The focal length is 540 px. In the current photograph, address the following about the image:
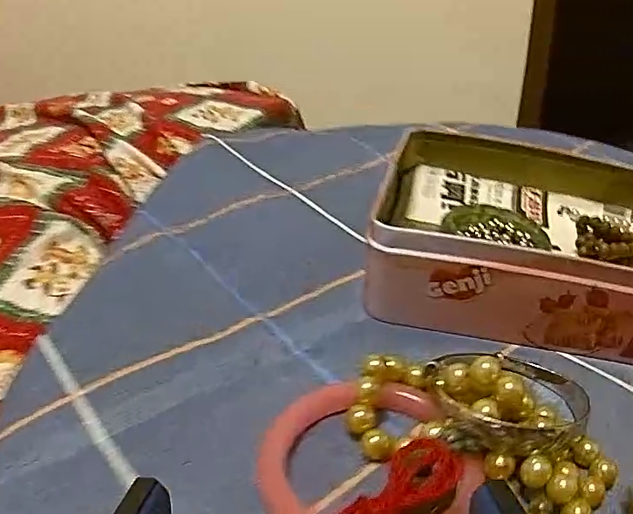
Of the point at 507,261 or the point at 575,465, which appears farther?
the point at 507,261

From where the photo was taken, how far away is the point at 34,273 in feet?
0.95

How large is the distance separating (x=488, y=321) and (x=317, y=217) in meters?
0.13

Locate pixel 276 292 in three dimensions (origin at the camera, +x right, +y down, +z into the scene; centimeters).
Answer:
(-1.9, 1.7, 25.7)

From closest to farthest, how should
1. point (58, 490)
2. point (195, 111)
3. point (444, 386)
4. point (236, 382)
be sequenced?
point (58, 490), point (444, 386), point (236, 382), point (195, 111)

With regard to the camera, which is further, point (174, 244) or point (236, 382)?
point (174, 244)

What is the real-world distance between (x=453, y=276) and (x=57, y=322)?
178mm

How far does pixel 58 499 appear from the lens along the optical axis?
0.482 ft

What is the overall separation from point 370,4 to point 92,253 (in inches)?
49.11

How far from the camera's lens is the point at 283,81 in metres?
1.47

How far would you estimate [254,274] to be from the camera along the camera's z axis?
266mm

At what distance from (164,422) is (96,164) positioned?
288mm

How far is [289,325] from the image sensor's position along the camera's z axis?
0.775 feet

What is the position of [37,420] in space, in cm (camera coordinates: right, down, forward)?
(-10.4, 5.7, 17.3)

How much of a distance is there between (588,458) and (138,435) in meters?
0.16

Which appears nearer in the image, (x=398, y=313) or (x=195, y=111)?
(x=398, y=313)

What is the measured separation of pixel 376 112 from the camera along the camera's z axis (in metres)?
1.48

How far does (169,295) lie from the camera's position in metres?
0.25

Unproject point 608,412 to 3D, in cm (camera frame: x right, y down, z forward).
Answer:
(12.1, 6.0, 19.1)

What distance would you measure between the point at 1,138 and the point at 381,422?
51.7 cm

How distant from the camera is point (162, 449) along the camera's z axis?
0.17 meters

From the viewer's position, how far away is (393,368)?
0.20 meters

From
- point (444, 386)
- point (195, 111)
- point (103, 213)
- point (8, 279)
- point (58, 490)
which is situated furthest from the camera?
point (195, 111)
